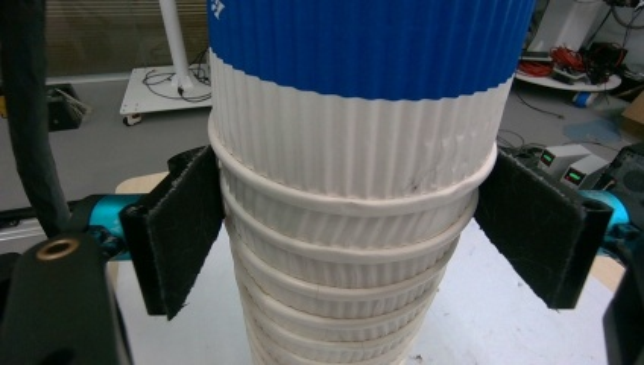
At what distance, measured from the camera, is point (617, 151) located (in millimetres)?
1916

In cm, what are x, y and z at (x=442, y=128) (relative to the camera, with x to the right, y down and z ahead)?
(2.2, -1.0, 6.0)

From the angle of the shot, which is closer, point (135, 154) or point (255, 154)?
point (255, 154)

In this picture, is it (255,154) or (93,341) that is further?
(255,154)

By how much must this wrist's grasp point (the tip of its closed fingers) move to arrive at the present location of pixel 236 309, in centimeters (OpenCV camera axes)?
(-9.4, 12.1, 21.6)

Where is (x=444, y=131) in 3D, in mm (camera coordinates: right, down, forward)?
(23, -9, 61)

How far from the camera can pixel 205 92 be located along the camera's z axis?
2034 millimetres

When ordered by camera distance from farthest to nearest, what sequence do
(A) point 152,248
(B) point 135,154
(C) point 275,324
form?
(B) point 135,154
(C) point 275,324
(A) point 152,248

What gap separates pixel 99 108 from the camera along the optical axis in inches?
77.61

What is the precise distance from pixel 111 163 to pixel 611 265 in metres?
1.79

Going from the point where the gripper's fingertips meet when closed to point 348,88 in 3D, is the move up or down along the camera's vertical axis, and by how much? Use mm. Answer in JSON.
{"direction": "up", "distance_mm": 22}

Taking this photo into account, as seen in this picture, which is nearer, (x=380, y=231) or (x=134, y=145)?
(x=380, y=231)

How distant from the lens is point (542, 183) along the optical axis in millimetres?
78

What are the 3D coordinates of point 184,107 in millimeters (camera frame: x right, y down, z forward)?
(-781, -426, 1877)

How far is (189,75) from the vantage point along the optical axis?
2.07 metres

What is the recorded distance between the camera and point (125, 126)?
5.960ft

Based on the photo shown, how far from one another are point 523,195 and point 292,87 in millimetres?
66

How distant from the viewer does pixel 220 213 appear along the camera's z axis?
0.10 metres

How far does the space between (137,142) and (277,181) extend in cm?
190.2

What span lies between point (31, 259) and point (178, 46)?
86.20 inches

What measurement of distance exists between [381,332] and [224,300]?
0.906ft

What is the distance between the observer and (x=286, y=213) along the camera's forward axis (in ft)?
0.24

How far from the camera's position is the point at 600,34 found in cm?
269.8

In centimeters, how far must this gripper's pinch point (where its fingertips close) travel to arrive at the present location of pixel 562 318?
35.6

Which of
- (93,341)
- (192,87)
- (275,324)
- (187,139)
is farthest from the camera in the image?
(192,87)

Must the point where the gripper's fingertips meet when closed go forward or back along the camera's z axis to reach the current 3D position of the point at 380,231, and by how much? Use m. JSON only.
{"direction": "back", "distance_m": 0.042}

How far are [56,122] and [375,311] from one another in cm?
215.7
